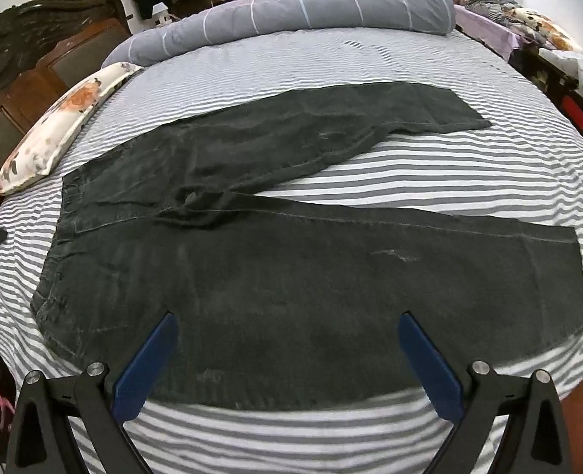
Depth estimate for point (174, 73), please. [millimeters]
Looks like 668 millimeters.
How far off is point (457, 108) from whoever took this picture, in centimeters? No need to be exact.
Looks like 39 centimeters.
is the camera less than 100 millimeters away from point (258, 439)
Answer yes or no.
No.
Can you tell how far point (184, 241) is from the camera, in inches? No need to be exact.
About 12 inches from the camera.
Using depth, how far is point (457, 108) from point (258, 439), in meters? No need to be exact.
Somewhere around 0.60 meters.
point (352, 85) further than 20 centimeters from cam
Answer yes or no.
Yes.
